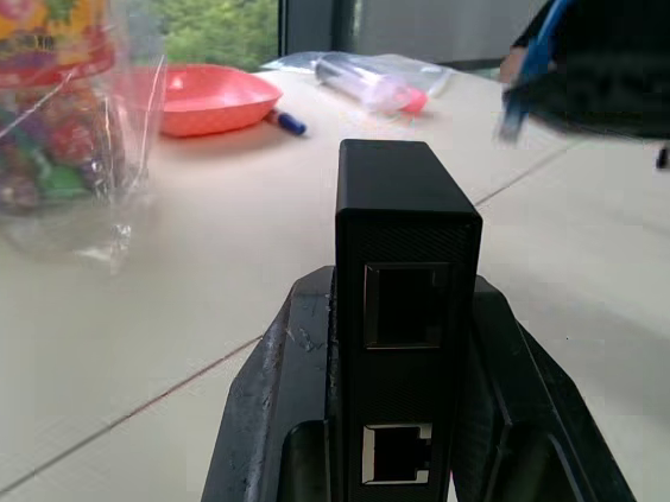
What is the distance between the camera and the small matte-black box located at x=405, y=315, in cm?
7.0 centimeters

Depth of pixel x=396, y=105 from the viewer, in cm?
59.3 centimeters

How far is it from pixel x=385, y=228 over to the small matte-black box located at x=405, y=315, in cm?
1.3 centimeters

